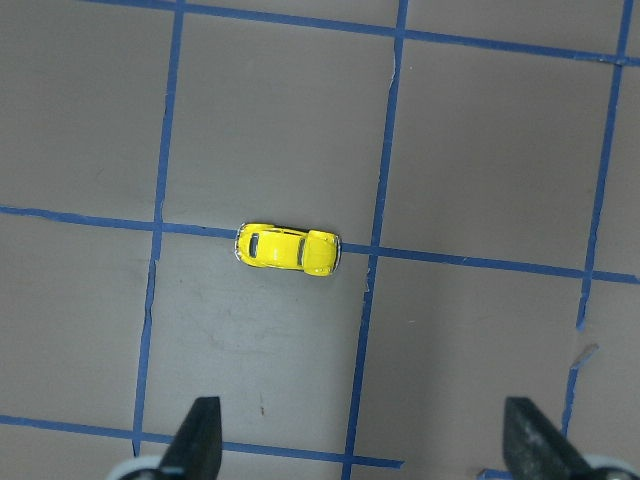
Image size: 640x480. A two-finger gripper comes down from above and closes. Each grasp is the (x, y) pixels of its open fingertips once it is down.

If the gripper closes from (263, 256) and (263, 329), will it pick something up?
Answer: No

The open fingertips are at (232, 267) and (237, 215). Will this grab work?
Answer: No

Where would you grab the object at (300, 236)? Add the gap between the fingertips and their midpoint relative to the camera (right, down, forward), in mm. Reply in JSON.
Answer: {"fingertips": [[284, 276], [291, 219]], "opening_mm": 62, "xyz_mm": [-39, 10, 505]}

